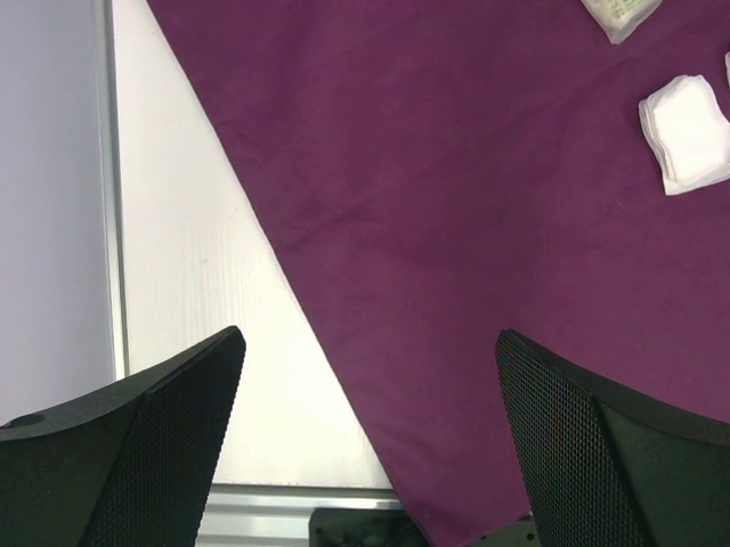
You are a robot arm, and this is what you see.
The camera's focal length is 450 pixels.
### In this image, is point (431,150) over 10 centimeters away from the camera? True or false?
true

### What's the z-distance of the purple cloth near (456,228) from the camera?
36.2 centimeters

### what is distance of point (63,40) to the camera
36.1 centimeters

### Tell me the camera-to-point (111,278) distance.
39.0 centimeters

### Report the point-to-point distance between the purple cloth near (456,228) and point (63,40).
35.7 centimeters

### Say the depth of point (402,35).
35.2 centimeters

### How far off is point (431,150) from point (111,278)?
29.9 centimeters

